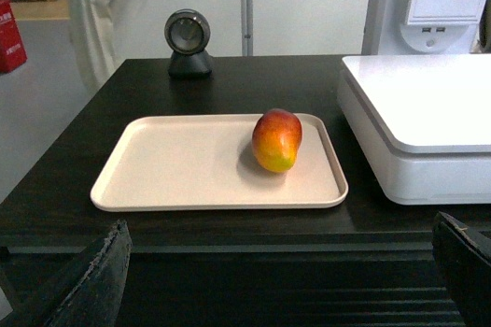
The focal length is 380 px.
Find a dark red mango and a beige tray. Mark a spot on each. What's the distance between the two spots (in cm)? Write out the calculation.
Dark red mango: at (276, 140), depth ≈ 45.4 cm
Beige tray: at (173, 180), depth ≈ 47.3 cm
Offset across the image ≈ 13.8 cm
Depth offset = 47.3 - 45.4 = 1.9 cm
Straight-line distance = √(offset across the image² + depth offset²) = √(13.8² + 1.9²) = 13.9 cm
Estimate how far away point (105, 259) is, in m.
0.082
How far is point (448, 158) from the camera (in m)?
0.377
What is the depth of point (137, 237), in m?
0.403
